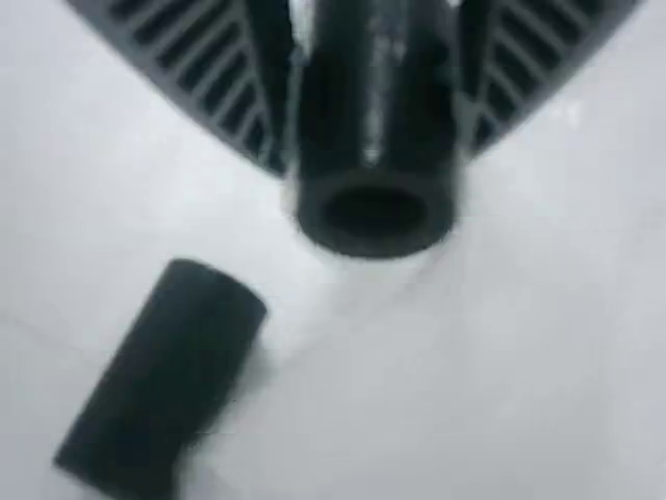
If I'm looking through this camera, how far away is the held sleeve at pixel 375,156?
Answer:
It's about 11 centimeters away.
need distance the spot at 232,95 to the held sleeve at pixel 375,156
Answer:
My estimate is 4 centimeters.
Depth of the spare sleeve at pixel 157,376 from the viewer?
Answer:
Roughly 17 centimeters from the viewpoint.
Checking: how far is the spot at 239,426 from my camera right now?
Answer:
About 22 centimeters from the camera.
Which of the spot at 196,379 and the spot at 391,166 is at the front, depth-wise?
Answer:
Looks like the spot at 391,166.
